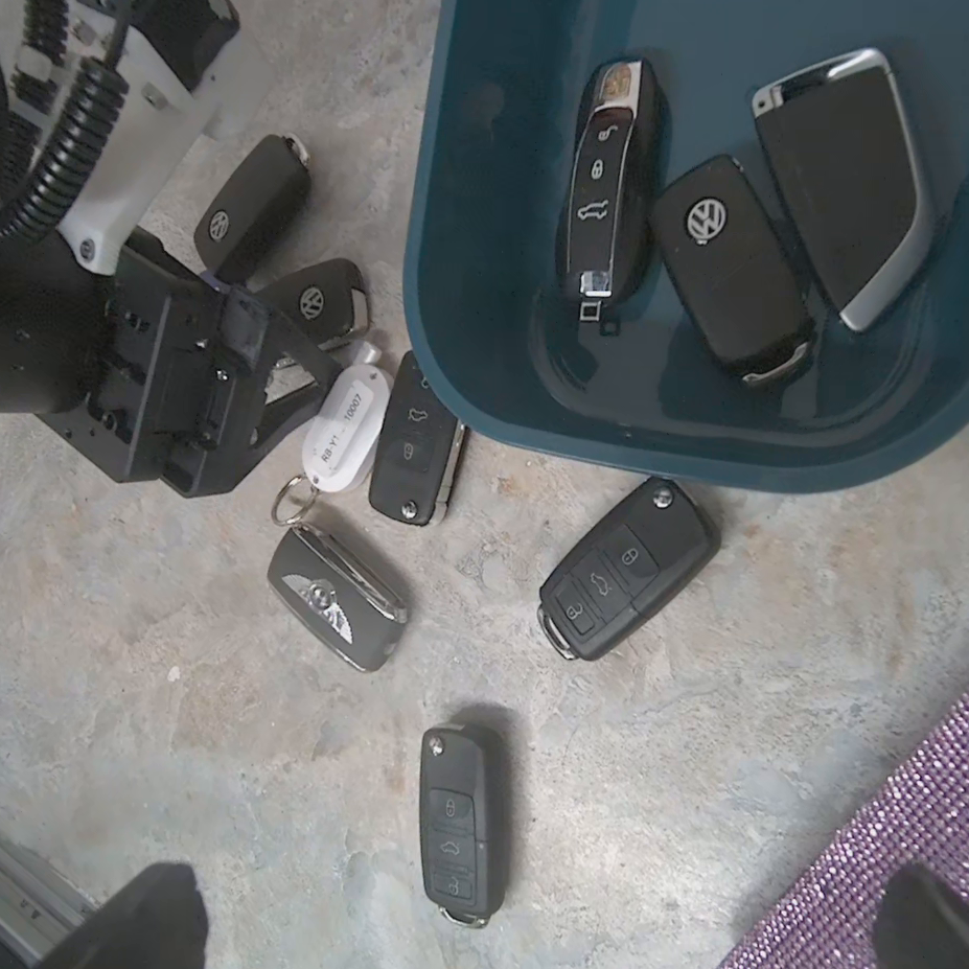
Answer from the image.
Can I get the width of the black car key at (655, 540)?

About 34 mm.

How far away does the black car key at (655, 540) sit from the point where this was shot?

About 235 mm.

The black car key at (655, 540), length end to end?

About 70 mm.

